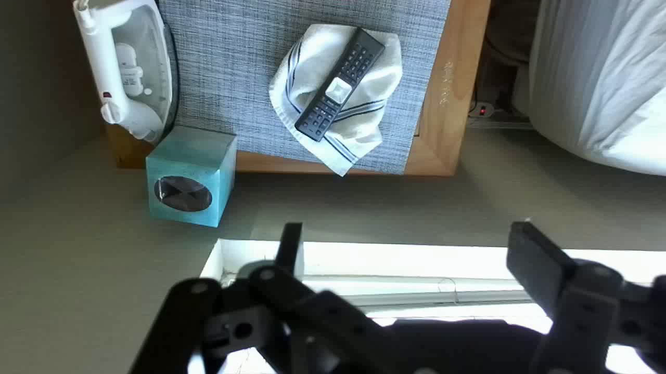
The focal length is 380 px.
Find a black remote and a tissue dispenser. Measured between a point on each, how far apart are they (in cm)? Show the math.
Black remote: at (364, 50), depth ≈ 58.4 cm
Tissue dispenser: at (190, 162), depth ≈ 58.4 cm
Offset across the image ≈ 31.7 cm
Depth offset = 58.4 - 58.4 = 0.0 cm
Total distance = √(offset across the image² + depth offset²) = √(31.7² + 0.0²) = 31.7 cm
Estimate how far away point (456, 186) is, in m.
0.844
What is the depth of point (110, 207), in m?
0.740
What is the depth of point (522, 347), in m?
0.088
